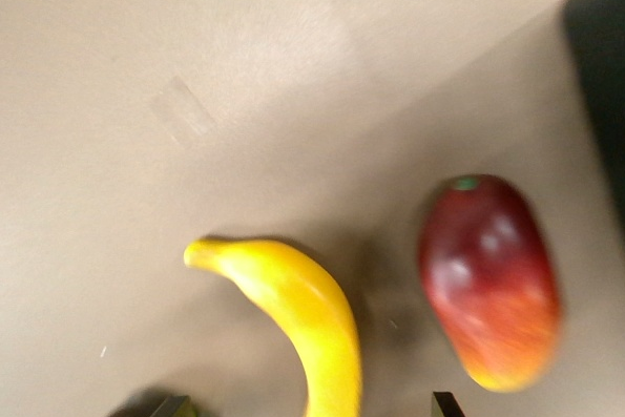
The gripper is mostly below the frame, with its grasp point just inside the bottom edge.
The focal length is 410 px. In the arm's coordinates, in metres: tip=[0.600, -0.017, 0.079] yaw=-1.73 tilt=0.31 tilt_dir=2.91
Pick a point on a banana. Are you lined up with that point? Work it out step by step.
Banana: pixel (316, 350)
Spot straight below the gripper: (322, 323)
Error right in the image ≈ -0.004 m
Error up in the image ≈ -0.016 m
Image right, in the arm's axes = (cos(yaw), sin(yaw)) = (cos(-1.73), sin(-1.73)) = (-0.159, -0.987)
Image up, in the arm's axes = (-sin(yaw), cos(yaw)) = (0.987, -0.159)
Move = error right * image right + error up * image up = -0.004 * (-0.159, -0.987) + (-0.016) * (0.987, -0.159) = (-0.015, 0.006) m
Goal = tip + move = (0.600, -0.017) + (-0.015, 0.006) = (0.585, -0.011) m
Length of the move = sqrt((-0.015)^2 + 0.006^2) = 0.016 m
Lined up (within 0.02 m)? 0.016 < 0.02, so yes
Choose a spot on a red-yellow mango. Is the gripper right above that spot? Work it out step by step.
Red-yellow mango: pixel (490, 282)
Spot straight below the gripper: (322, 323)
Error right in the image ≈ 0.077 m
Error up in the image ≈ 0.036 m
Image right, in the arm's axes = (cos(yaw), sin(yaw)) = (cos(-1.73), sin(-1.73)) = (-0.159, -0.987)
Image up, in the arm's axes = (-sin(yaw), cos(yaw)) = (0.987, -0.159)
Move = error right * image right + error up * image up = 0.077 * (-0.159, -0.987) + 0.036 * (0.987, -0.159) = (0.023, -0.082) m
Goal = tip + move = (0.600, -0.017) + (0.023, -0.082) = (0.623, -0.099) m
Length of the move = sqrt(0.023^2 + (-0.082)^2) = 0.085 m
Lined up (within 0.02 m)? 0.085 >= 0.02, so no
